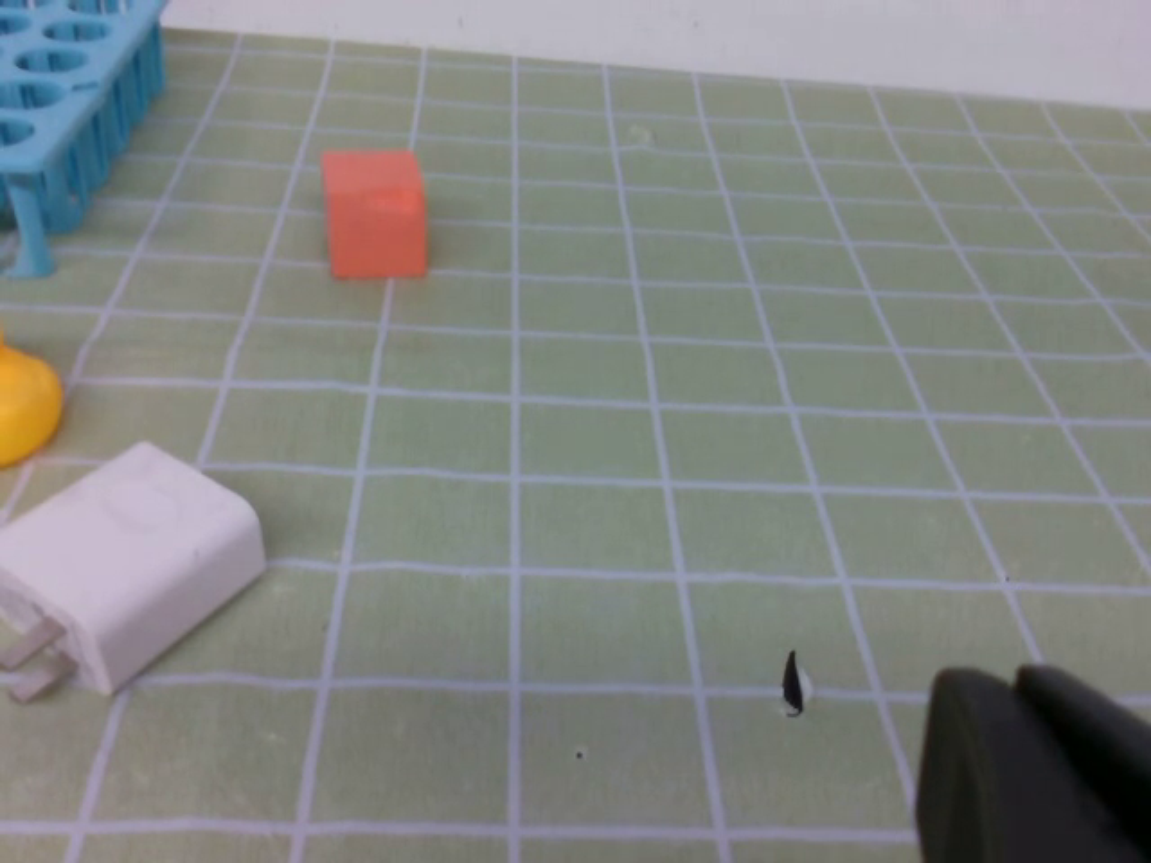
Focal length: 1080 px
Pushing the orange cube at (373, 187) to the white charger moves it, in depth from the camera, closer
The orange cube at (373, 187) sits, compared with the white charger, to the right in the photo.
Vertical direction of the orange cube at (373, 187) from the white charger in the frame: up
